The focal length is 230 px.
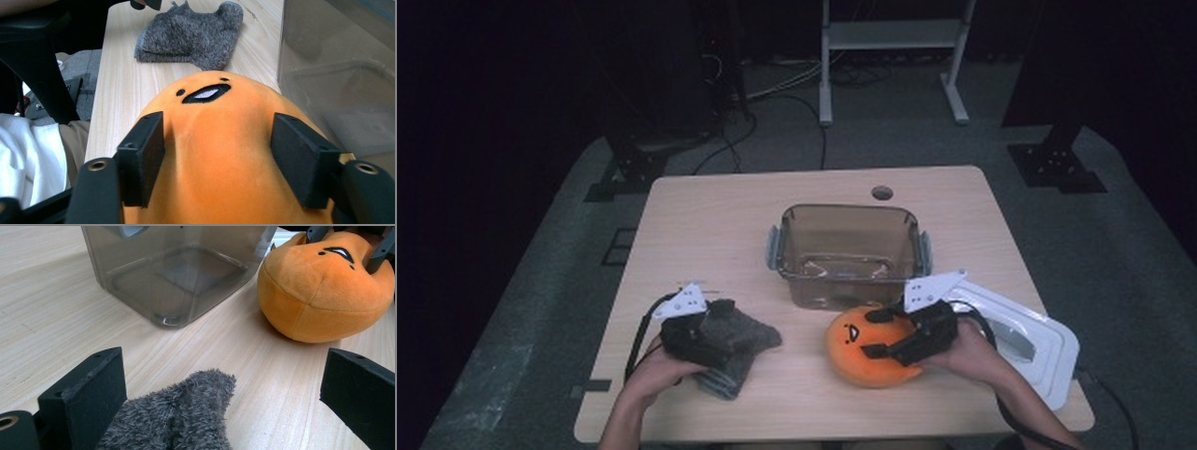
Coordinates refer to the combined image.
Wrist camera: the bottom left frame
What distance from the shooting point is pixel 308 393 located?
19.7 cm

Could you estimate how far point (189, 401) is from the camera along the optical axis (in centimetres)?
13.8

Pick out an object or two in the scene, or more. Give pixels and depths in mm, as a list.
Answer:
- grey cloth (177, 425): 130 mm
- bin (176, 264): 175 mm
- plush toy (322, 290): 182 mm

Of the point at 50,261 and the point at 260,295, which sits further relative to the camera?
the point at 50,261

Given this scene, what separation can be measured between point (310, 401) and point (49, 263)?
326 millimetres

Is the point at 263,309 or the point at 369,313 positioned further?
the point at 263,309

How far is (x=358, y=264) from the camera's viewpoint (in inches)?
7.25

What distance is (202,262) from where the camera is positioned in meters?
0.190

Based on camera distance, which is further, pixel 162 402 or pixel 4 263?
pixel 4 263

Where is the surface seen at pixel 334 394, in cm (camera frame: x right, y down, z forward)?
(5.1, 2.1, 8.1)

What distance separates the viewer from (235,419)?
0.558ft

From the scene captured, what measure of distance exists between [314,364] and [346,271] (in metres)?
0.093

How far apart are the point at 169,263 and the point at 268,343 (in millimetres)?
131

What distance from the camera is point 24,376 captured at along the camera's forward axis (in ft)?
0.557

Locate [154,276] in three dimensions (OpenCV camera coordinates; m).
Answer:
(-0.036, -0.051, 0.188)

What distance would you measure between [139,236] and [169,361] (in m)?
0.103

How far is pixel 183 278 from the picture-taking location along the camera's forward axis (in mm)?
186

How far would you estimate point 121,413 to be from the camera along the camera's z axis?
0.465 ft
